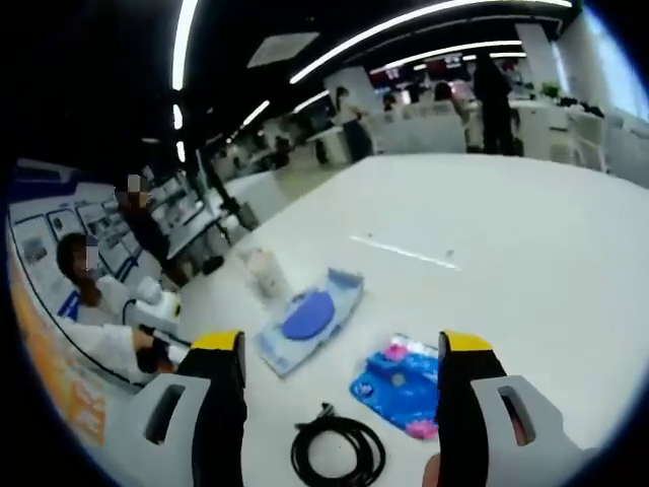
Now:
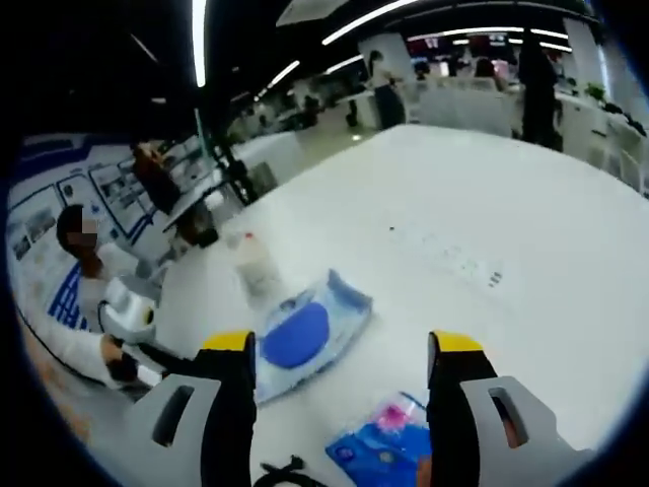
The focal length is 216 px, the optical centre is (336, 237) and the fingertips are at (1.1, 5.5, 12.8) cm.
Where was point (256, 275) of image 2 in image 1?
[269, 279]
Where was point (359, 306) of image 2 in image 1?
[354, 286]
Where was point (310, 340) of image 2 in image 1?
[320, 317]
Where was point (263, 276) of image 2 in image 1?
[275, 280]
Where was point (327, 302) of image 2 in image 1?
[329, 289]
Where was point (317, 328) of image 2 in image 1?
[324, 308]
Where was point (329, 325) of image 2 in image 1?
[333, 304]
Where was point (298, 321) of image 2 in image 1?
[309, 306]
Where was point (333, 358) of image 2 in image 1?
[340, 324]
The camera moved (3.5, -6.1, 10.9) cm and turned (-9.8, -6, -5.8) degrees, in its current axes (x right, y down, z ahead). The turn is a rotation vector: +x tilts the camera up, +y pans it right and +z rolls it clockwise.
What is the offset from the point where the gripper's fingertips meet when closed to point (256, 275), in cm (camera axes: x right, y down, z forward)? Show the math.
In image 1: (269, 279)
Lens distortion: small
Without the rotation = (269, 279) rotated by (9.8, 6, 5.8) degrees = (292, 235)
Parallax in y = 235 - 275 = -40 px
Pixels from centre = 235 - 237 = -2 px
Depth = (focal length × move down - pixels from centre × move ahead) / parallax = (216 × (-6.1) - (-2) × 10.9) / (-40) = (-1317.6 - (-21.8)) / (-40) = -1295.8 / (-40) = 32.4 cm
Right of the camera ≈ -12.9 cm
Down from the camera ≈ 6.1 cm
Offset = (right, down, depth) - fingertips = (-12.9, 6.1, 32.4) - (1.1, 5.5, 12.8) = (-14.0, 0.6, 19.6) cm
Between the fingers? no
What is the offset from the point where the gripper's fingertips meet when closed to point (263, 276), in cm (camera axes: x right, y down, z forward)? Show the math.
In image 1: (275, 280)
Lens distortion: small
Without the rotation = (275, 280) rotated by (9.8, 6, 5.8) degrees = (298, 237)
Parallax in y = 237 - 276 = -39 px
Pixels from centre = 237 - 237 = 0 px
Depth = (focal length × move down - pixels from centre × move ahead) / parallax = (216 × (-6.1) - 0 × 10.9) / (-39) = (-1317.6 - 0) / (-39) = -1317.6 / (-39) = 33.8 cm
Right of the camera ≈ -12.2 cm
Down from the camera ≈ 6.5 cm
Offset = (right, down, depth) - fingertips = (-12.2, 6.5, 33.8) - (1.1, 5.5, 12.8) = (-13.3, 1.0, 21.0) cm
Between the fingers? no
